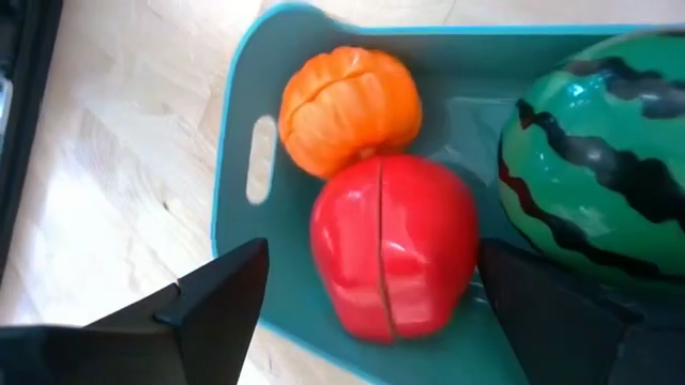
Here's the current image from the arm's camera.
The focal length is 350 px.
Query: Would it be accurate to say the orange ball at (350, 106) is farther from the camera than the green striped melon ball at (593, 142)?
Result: yes
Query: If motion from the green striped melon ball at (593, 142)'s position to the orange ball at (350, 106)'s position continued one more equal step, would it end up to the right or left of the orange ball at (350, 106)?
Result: left
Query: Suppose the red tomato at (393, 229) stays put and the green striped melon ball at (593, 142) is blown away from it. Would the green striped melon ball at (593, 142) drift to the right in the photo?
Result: yes
